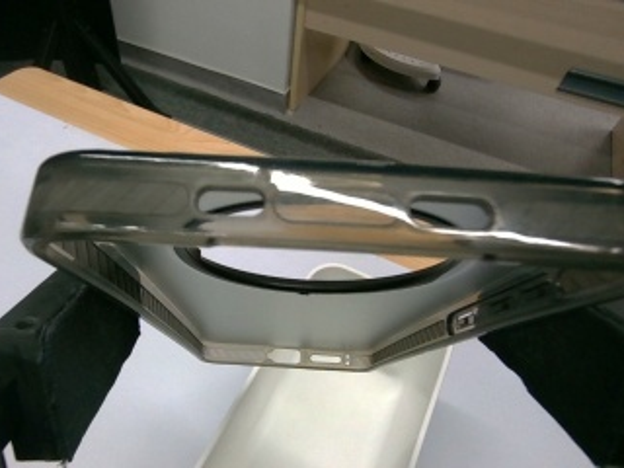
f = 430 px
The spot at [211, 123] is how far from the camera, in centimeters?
Its depth is about 159.2 cm.
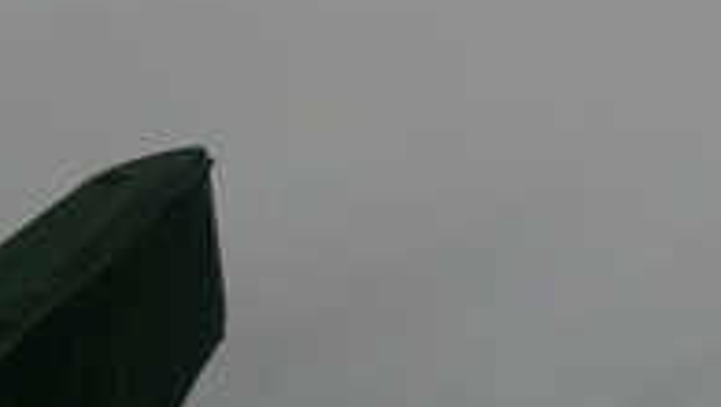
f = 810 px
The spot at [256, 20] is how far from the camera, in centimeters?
Its depth is about 28.3 cm.
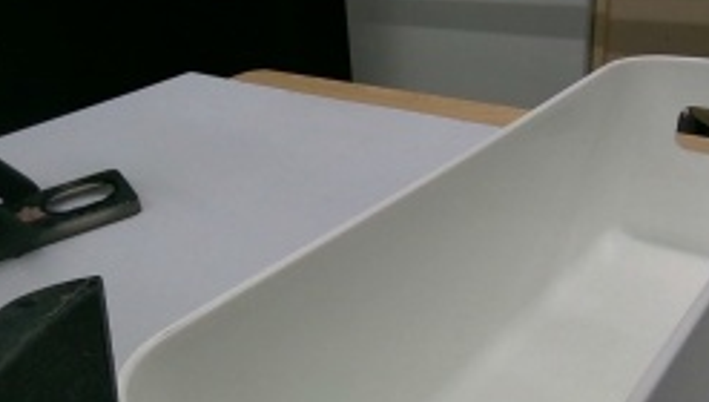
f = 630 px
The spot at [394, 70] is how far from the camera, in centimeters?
Its depth is about 193.7 cm.
